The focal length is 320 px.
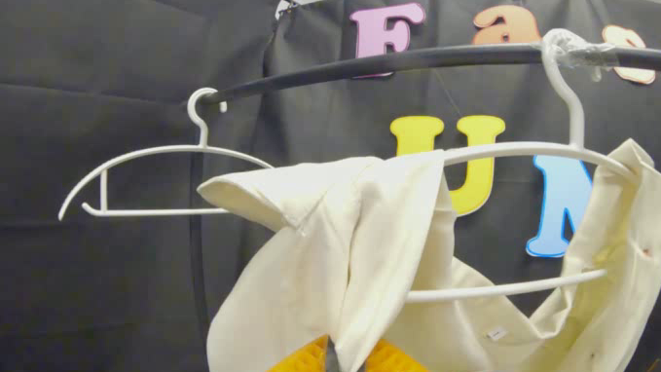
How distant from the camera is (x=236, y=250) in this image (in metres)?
1.048

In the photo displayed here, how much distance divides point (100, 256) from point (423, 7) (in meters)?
1.382

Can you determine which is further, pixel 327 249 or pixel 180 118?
pixel 180 118

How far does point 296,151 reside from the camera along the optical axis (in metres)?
1.090

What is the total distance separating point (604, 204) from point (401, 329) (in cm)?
18.6

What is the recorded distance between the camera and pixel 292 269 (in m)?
0.144

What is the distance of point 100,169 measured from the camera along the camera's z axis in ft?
1.053

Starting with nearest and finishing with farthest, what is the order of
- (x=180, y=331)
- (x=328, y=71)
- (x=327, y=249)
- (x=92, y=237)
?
1. (x=327, y=249)
2. (x=328, y=71)
3. (x=92, y=237)
4. (x=180, y=331)

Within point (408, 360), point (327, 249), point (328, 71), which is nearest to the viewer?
point (408, 360)

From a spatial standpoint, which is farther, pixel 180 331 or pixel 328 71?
pixel 180 331

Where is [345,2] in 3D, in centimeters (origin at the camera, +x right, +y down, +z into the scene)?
(5.1, -84.4, 105.9)

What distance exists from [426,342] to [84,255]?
35.96 inches

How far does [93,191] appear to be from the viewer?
684 millimetres

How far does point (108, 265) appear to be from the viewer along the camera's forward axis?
709mm

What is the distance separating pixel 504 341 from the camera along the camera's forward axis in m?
0.164

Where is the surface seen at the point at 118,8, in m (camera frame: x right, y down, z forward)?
(-0.677, -0.625, 0.648)

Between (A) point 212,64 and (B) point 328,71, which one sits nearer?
(B) point 328,71

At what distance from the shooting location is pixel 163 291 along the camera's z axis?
0.838 m

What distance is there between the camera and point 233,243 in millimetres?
1037

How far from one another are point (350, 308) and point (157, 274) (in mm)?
929

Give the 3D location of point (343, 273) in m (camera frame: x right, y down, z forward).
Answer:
(0.005, 0.044, 0.134)

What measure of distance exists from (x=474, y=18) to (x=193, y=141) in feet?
3.401

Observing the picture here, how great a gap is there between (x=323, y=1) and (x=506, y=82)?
33.46 inches
